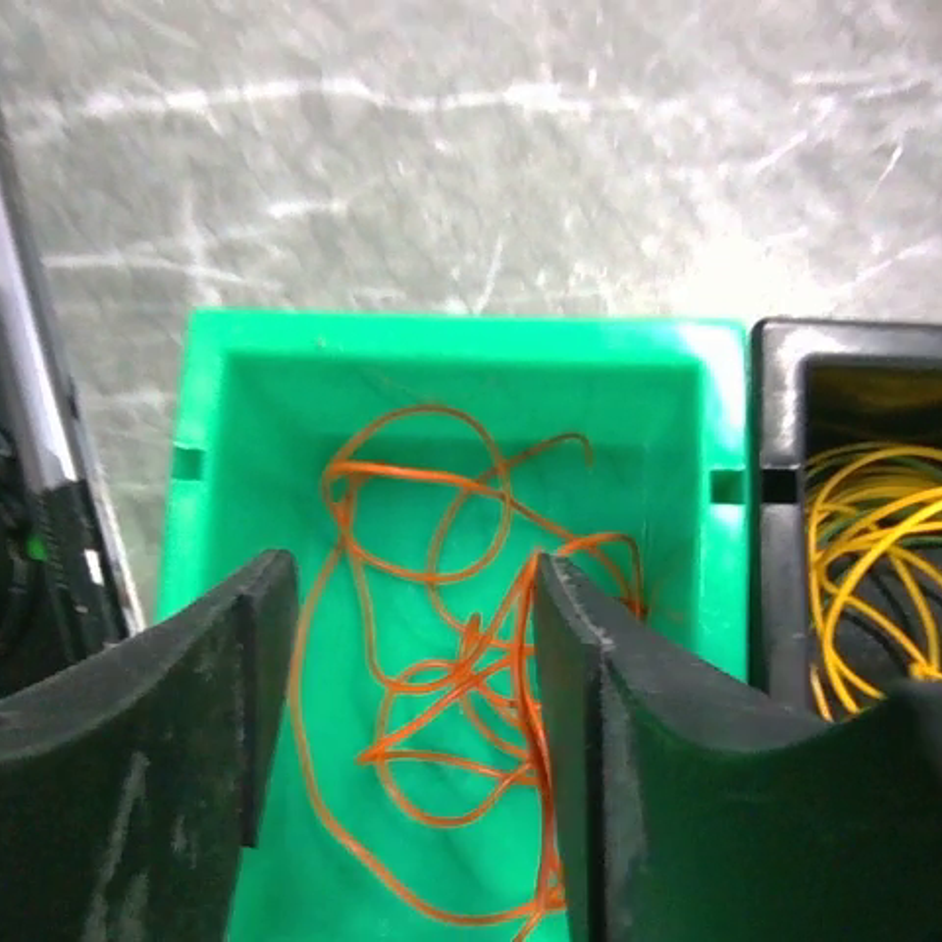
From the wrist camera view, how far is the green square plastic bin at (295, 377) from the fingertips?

around 6.6 centimeters

